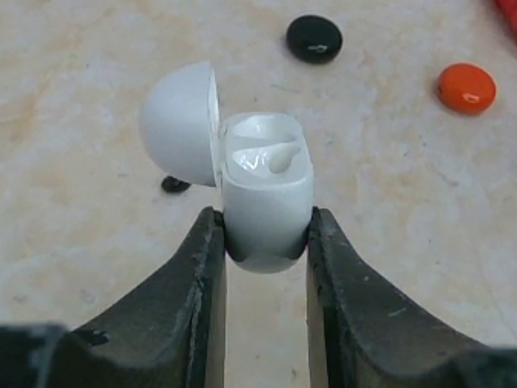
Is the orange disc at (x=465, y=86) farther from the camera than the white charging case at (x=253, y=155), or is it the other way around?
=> the orange disc
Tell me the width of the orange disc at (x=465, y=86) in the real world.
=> 4.7 centimetres
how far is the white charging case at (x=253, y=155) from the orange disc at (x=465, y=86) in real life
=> 40.4 centimetres
